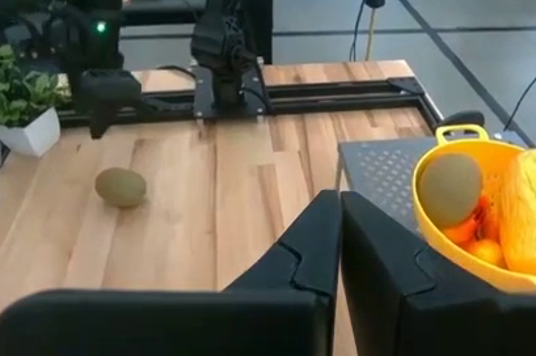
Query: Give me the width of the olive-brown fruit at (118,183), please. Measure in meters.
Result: 0.069 meters
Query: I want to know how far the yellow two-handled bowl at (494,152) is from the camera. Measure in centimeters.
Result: 40.7 centimeters
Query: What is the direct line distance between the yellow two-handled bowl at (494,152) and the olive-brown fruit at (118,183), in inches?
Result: 18.9 inches
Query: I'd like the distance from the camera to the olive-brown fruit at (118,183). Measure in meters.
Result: 0.591 meters
